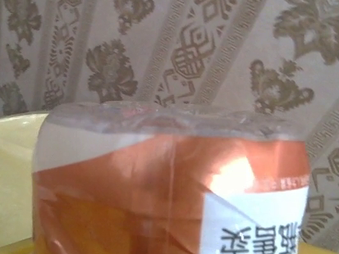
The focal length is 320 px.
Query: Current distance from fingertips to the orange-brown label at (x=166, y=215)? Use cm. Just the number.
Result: 4.5
